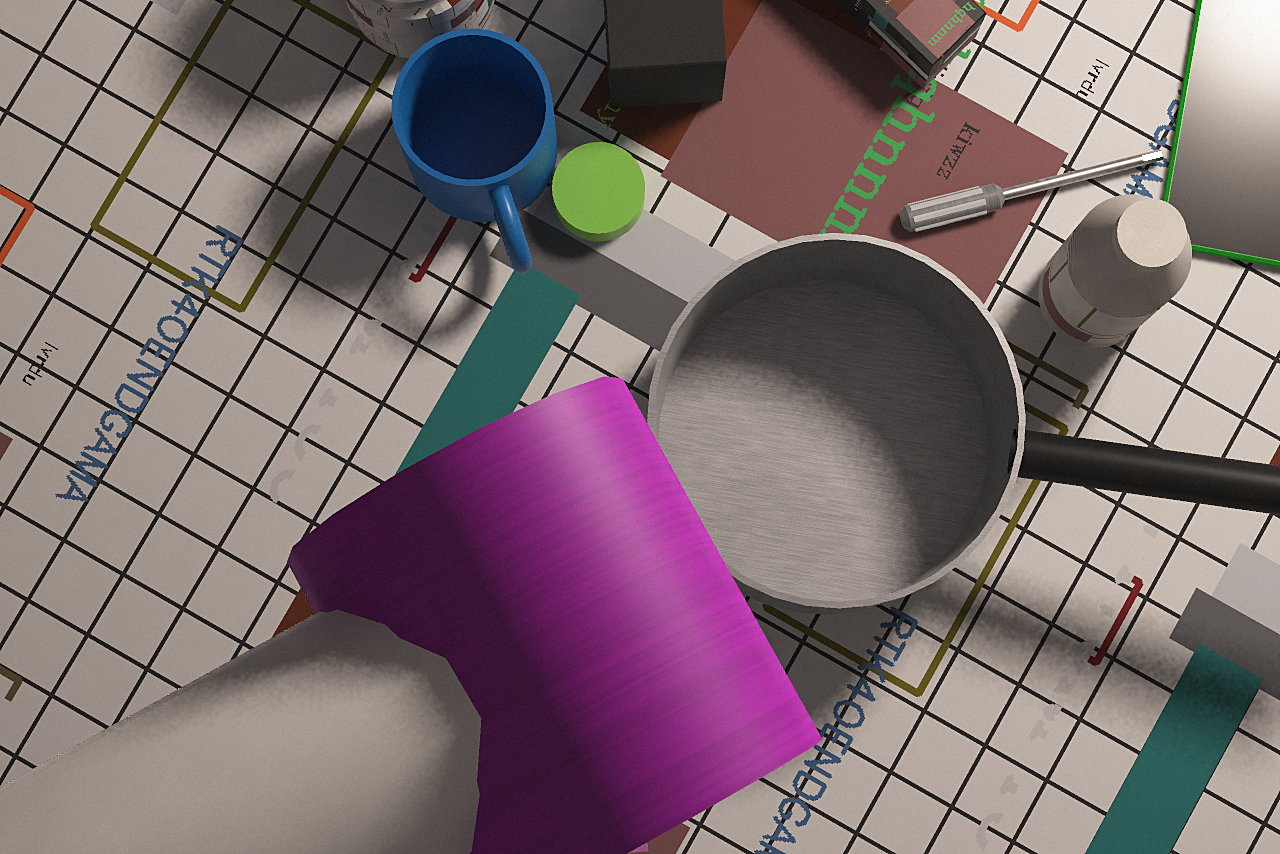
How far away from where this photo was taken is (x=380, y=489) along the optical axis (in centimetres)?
69.7

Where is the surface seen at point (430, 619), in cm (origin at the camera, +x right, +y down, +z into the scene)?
(-5.2, 4.8, 69.5)

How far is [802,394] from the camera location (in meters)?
1.341

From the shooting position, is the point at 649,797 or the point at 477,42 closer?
the point at 649,797

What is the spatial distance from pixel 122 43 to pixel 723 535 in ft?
1.252

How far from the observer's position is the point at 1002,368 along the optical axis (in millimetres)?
1268

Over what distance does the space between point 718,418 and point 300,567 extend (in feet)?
2.065

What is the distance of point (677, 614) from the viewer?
2.295 ft

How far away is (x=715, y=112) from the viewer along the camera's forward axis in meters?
1.362

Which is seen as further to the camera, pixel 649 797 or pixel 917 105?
pixel 917 105

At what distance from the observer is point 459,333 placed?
53.09 inches

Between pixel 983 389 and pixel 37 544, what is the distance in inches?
18.10

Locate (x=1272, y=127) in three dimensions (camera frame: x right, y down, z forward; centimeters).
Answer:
(30.8, -14.6, 135.3)

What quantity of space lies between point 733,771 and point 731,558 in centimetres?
64.1

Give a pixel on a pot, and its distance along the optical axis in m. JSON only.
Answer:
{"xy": [871, 425], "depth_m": 1.339}

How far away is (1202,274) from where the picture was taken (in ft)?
4.438

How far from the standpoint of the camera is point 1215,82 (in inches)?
53.38

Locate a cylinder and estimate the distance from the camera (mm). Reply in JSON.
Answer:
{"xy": [598, 191], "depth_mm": 1336}
